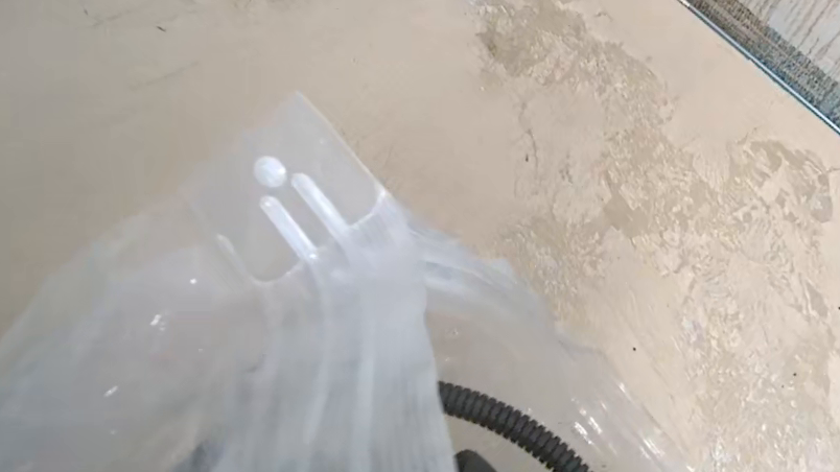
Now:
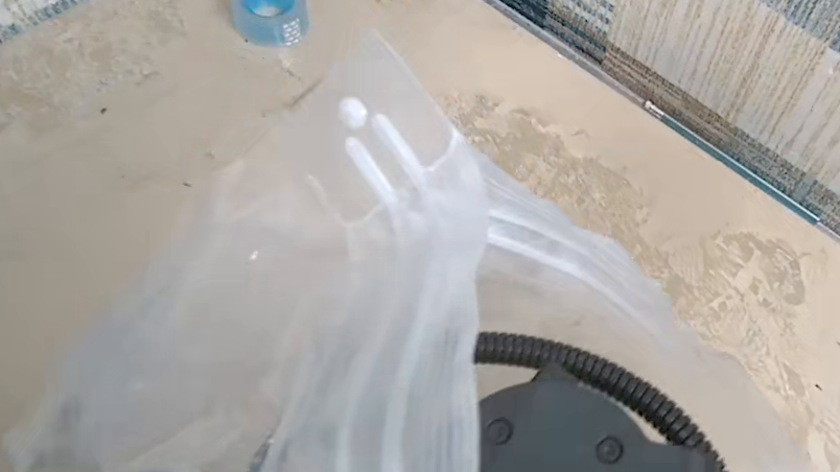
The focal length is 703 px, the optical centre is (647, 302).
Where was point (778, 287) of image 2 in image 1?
[805, 202]
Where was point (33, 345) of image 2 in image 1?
out of view
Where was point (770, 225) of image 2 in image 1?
[800, 134]
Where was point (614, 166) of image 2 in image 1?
[638, 55]
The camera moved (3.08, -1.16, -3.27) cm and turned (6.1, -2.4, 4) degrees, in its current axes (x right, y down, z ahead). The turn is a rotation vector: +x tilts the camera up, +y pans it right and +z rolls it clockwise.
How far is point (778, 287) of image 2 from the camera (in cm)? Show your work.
Same point in image 1: (805, 202)
Lens distortion: small
With the camera's turn undone = (805, 202) rotated by (-6.1, 2.4, -4) degrees = (830, 265)
Disparity in x = 830 - 778 = 52 px
Pixels from centre = 830 - 647 = 183 px
Depth = (focal length * move right - pixels from centre * move ahead) / disparity = (703 * 3.08 - 183 * (-3.27)) / 52 = (2165.24 - (-598.41)) / 52 = 2763.65 / 52 = 53.1 cm
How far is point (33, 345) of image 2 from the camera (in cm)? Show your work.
Same point in image 1: out of view, so can't triangulate
Depth by eye ~ 38.1 cm
